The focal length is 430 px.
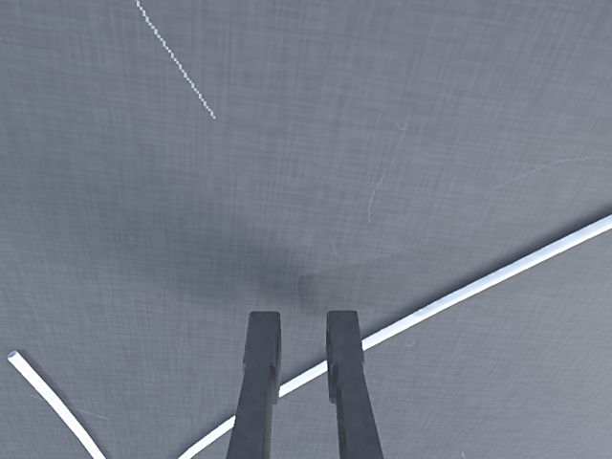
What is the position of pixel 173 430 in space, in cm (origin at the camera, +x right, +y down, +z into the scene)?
(-5.7, 8.7, 18.7)

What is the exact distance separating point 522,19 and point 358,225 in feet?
0.205

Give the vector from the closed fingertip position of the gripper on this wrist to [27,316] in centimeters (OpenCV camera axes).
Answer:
(-9.2, -0.2, 1.0)

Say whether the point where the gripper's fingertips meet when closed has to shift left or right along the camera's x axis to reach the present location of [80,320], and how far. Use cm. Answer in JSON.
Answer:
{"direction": "left", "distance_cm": 7.5}

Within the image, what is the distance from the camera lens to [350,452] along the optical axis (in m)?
0.090

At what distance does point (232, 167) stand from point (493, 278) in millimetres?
86

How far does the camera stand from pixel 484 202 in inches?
4.75

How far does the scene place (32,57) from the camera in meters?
0.096

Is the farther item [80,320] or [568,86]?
[80,320]

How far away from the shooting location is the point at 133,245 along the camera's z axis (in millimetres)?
127

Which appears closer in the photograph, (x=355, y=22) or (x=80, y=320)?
(x=355, y=22)

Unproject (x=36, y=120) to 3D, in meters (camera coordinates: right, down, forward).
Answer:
(-0.065, -0.026, 0.104)

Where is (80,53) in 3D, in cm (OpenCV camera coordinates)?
(-5.0, -3.9, 9.5)

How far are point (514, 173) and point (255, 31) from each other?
0.248ft

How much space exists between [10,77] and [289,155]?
0.066m

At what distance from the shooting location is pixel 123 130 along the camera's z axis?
0.106 meters

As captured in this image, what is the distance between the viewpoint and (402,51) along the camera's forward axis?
9.6cm

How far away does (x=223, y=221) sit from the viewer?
0.402 feet

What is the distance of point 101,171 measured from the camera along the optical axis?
113mm

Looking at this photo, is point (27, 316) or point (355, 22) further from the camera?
point (27, 316)

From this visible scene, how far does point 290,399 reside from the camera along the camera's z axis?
0.175 metres

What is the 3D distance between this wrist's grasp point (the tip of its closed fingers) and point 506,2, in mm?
100

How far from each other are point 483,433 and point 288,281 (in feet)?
0.416

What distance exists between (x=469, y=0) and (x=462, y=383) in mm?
138
